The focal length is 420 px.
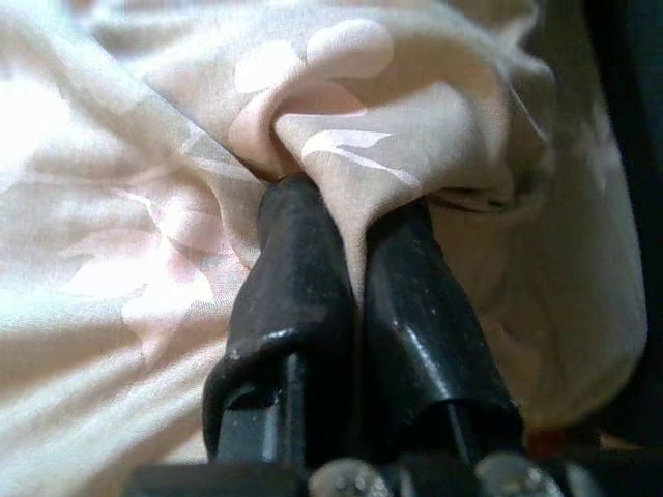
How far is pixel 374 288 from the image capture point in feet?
0.191

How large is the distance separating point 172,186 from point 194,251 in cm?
1.5

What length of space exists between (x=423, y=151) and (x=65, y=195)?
0.077 m

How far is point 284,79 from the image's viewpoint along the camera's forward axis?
84 mm

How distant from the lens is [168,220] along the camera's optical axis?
92mm

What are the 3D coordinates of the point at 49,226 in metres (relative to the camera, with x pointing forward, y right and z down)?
(0.090, -0.060, -0.003)

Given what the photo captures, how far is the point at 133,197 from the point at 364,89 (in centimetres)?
5.6

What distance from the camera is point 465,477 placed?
0.053 meters

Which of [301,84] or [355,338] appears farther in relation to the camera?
[301,84]

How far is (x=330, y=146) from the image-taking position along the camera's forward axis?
70 mm

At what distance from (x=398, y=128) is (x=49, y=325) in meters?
0.080

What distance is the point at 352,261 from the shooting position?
60mm

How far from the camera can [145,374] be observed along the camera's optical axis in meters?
0.086

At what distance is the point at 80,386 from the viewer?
0.281 ft

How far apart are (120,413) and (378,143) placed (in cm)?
7.3

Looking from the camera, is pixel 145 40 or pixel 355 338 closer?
pixel 355 338

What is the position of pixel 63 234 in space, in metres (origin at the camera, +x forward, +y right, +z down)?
(0.091, -0.057, -0.001)

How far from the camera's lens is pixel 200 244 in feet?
0.299

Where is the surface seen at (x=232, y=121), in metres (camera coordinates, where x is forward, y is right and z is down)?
(0.087, -0.020, -0.025)

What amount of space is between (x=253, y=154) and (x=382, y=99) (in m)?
0.029

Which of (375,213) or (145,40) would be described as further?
(145,40)
